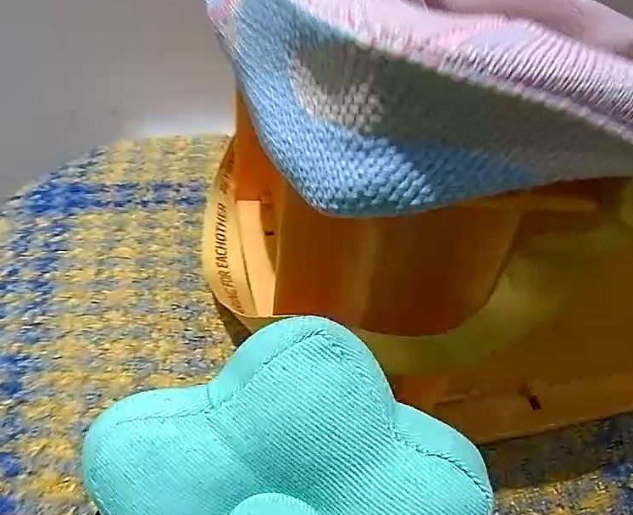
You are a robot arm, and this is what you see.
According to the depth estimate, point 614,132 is 90 mm from the camera.
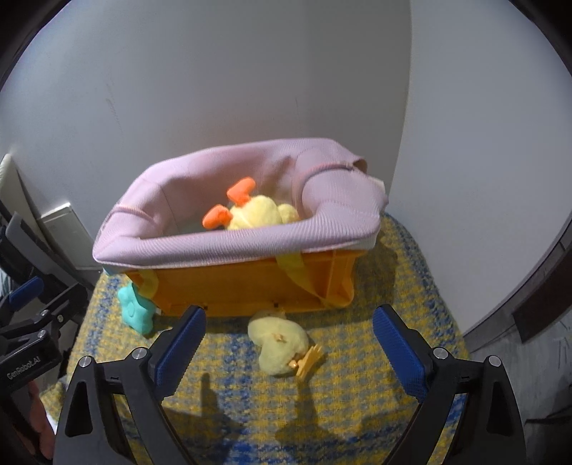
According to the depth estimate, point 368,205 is 188 mm from the camera.
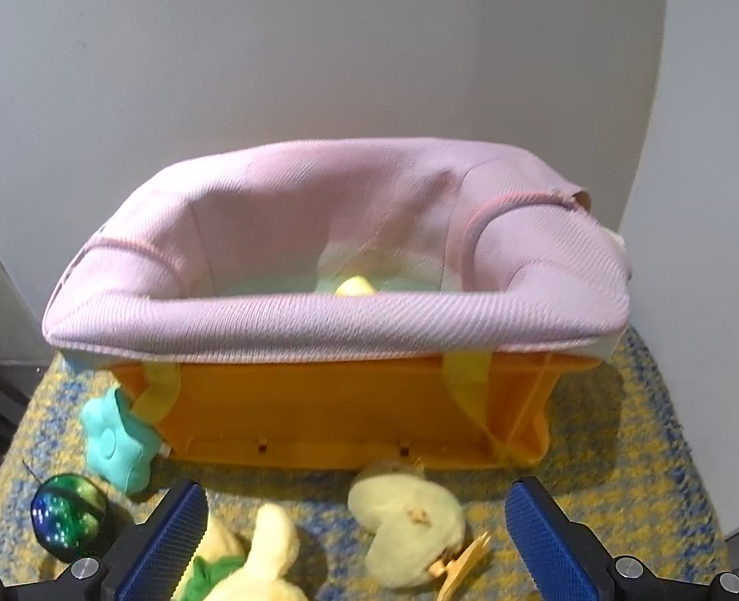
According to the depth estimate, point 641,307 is 369 mm from the camera.
